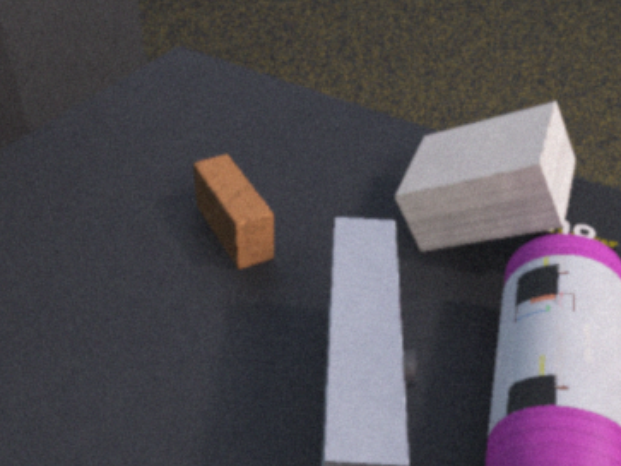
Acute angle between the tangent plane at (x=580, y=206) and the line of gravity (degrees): 90
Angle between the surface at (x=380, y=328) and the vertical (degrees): 90
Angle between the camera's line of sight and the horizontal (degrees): 40
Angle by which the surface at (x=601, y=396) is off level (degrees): 15
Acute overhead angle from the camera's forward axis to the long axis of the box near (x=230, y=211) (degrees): 29
